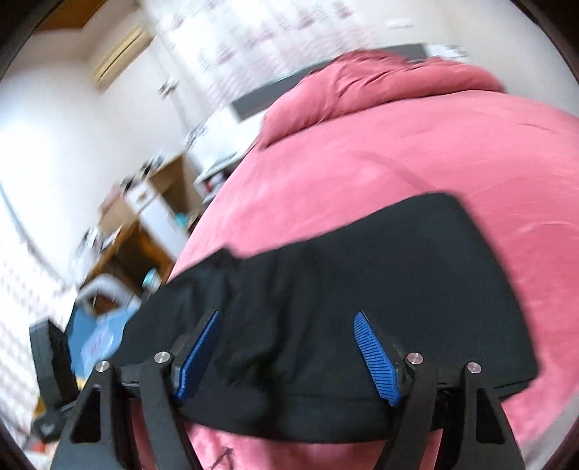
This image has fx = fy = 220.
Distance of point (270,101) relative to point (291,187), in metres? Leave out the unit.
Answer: 1.516
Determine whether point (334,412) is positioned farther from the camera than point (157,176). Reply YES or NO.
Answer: NO.
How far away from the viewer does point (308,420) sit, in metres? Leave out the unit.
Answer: 0.128
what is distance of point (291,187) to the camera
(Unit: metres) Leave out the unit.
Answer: 0.487
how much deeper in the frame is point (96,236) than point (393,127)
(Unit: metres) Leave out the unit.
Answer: 0.663
